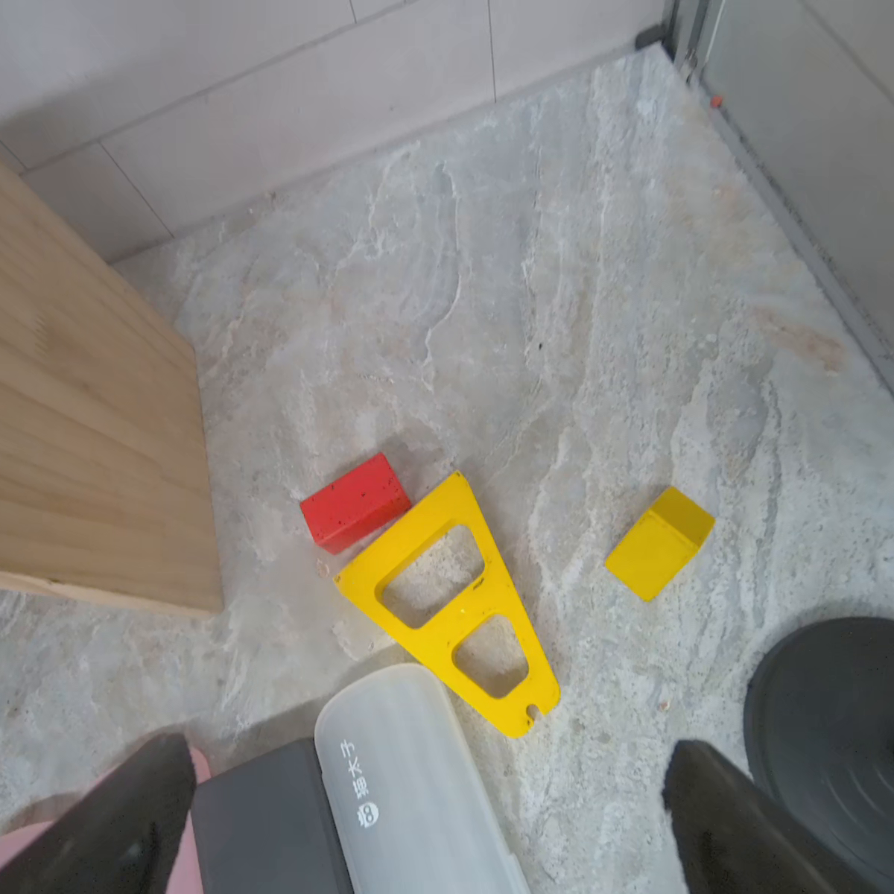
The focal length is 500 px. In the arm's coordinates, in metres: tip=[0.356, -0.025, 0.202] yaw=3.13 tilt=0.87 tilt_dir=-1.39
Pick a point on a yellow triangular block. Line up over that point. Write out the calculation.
Yellow triangular block: at (445, 510)
Spot straight below the gripper: (502, 720)
Offset right in the image ≈ -0.029 m
Offset up in the image ≈ 0.105 m
Image right, in the arm's axes = (cos(yaw), sin(yaw)) = (cos(3.13), sin(3.13)) = (-1.000, 0.012)
Image up, in the arm's axes = (-sin(yaw), cos(yaw)) = (-0.012, -1.000)
Move = offset right · image right + offset up · image up = -0.029 · (-1.000, 0.012) + 0.105 · (-0.012, -1.000) = (0.028, -0.105) m
New position = tip + move = (0.356, -0.025) + (0.028, -0.105) = (0.384, -0.130) m
Length of the move = √(0.028² + (-0.105)²) = 0.109 m
Lined up to begin with (within 0.02 m)? 0.109 ≥ 0.02, so no
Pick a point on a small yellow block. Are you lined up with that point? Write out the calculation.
Small yellow block: at (668, 532)
Spot straight below the gripper: (502, 720)
Offset right in the image ≈ 0.089 m
Offset up in the image ≈ 0.084 m
Image right, in the arm's axes = (cos(yaw), sin(yaw)) = (cos(3.13), sin(3.13)) = (-1.000, 0.012)
Image up, in the arm's axes = (-sin(yaw), cos(yaw)) = (-0.012, -1.000)
Move = offset right · image right + offset up · image up = 0.089 · (-1.000, 0.012) + 0.084 · (-0.012, -1.000) = (-0.090, -0.083) m
New position = tip + move = (0.356, -0.025) + (-0.090, -0.083) = (0.266, -0.108) m
Length of the move = √((-0.090)² + (-0.083)²) = 0.122 m
Lined up (within 0.02 m)? 0.122 ≥ 0.02, so no
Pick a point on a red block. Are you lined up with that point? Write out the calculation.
Red block: at (366, 498)
Spot straight below the gripper: (502, 720)
Offset right in the image ≈ -0.072 m
Offset up in the image ≈ 0.109 m
Image right, in the arm's axes = (cos(yaw), sin(yaw)) = (cos(3.13), sin(3.13)) = (-1.000, 0.012)
Image up, in the arm's axes = (-sin(yaw), cos(yaw)) = (-0.012, -1.000)
Move = offset right · image right + offset up · image up = -0.072 · (-1.000, 0.012) + 0.109 · (-0.012, -1.000) = (0.071, -0.110) m
New position = tip + move = (0.356, -0.025) + (0.071, -0.110) = (0.427, -0.135) m
Length of the move = √(0.071² + (-0.110)²) = 0.131 m
Lined up (within 0.02 m)? 0.131 ≥ 0.02, so no
